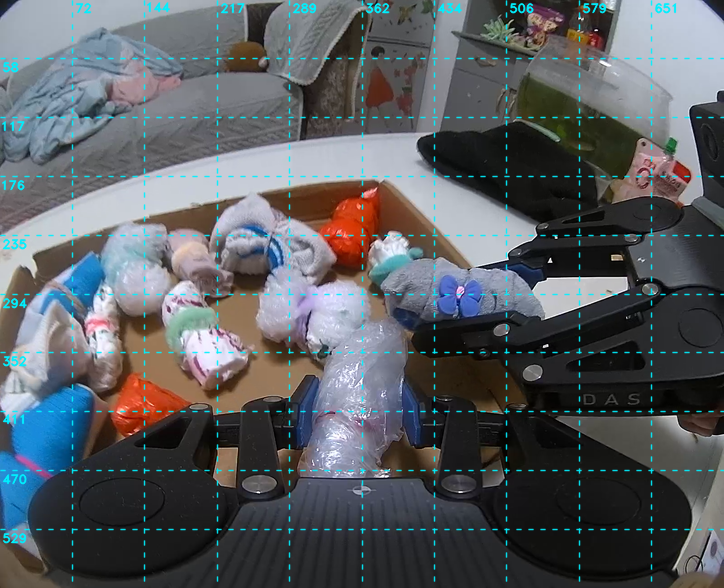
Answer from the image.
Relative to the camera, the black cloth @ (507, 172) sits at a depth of 34.6 centimeters.
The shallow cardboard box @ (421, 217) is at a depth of 23.4 centimeters.
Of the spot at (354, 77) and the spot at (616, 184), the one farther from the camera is the spot at (354, 77).
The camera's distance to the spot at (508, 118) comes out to 111.8 centimeters.
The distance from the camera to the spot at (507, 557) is 3.8 centimeters.
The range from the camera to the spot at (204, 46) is 103.7 centimeters.
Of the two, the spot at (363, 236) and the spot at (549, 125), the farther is the spot at (549, 125).
